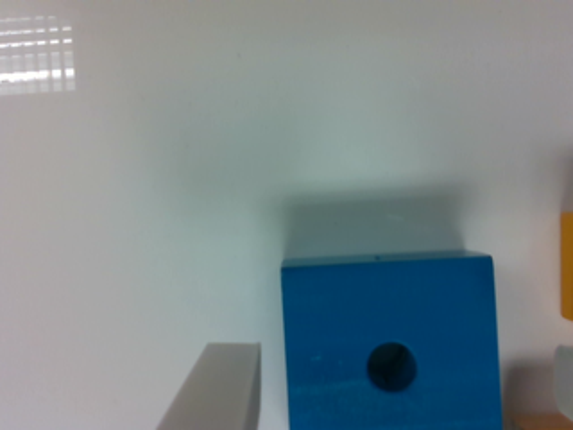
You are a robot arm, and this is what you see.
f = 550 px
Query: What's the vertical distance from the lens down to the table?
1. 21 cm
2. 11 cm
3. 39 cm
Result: 1
